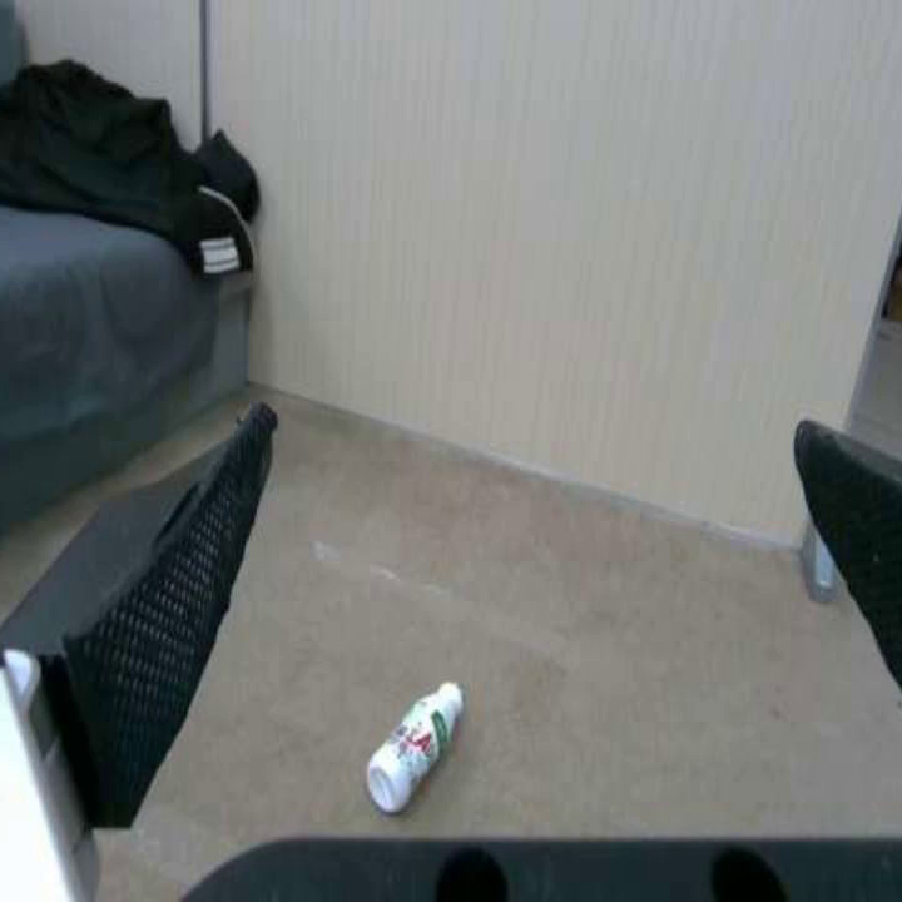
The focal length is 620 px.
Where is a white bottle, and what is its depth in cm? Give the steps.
Pixel: (400, 766)
Opposite edges: (395, 730), (436, 760)
Span in the image = sqrt((436 - 395)**2 + (760 - 730)**2) = 51 px
True span ~ 5.1 cm
Distance = focal length * true span / span in the image = 620 * 5.1 / 51 = 62.0 cm
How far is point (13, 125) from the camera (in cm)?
115.5
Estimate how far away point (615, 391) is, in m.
1.204
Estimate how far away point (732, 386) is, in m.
1.149
